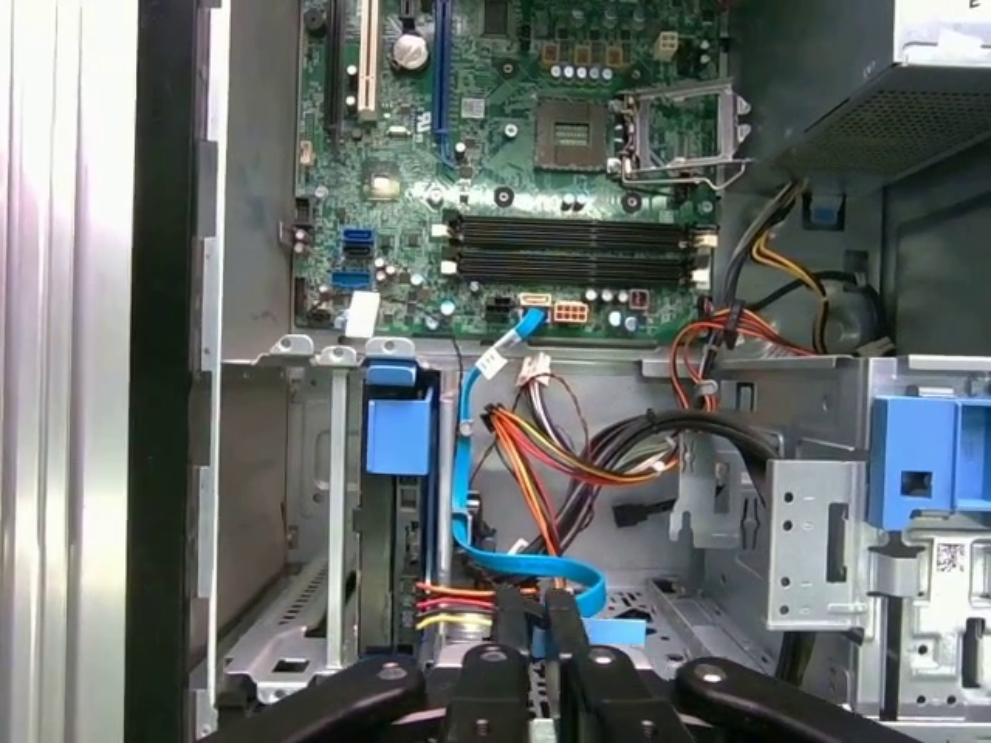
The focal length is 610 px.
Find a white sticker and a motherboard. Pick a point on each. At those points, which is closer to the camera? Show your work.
White sticker: pixel (363, 313), depth: about 29.8 cm
Motherboard: pixel (480, 135), depth: about 35.9 cm
Comparison: 29.8 < 35.9
Closer to the camera: white sticker
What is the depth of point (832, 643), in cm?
23.3
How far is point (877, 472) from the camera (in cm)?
21.2
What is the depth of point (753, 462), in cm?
28.0
